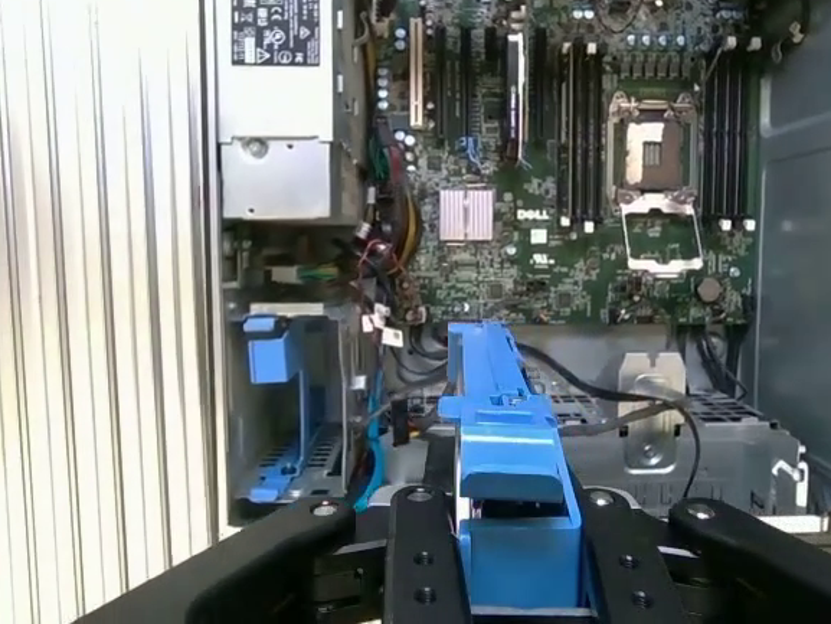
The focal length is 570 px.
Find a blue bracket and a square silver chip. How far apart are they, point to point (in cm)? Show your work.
Blue bracket: pixel (523, 562), depth ≈ 10.1 cm
Square silver chip: pixel (465, 209), depth ≈ 48.3 cm
Difference in the image plane ≈ 11.4 cm
Depth difference = 48.3 − 10.1 = 38.2 cm
Distance = √(difference in the image plane² + depth difference²) = √(11.4² + 38.2²) = 39.9 cm
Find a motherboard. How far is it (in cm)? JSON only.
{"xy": [568, 116], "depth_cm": 48.0}
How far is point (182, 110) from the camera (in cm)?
49.9
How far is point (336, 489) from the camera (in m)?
0.372
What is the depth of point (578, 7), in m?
0.475
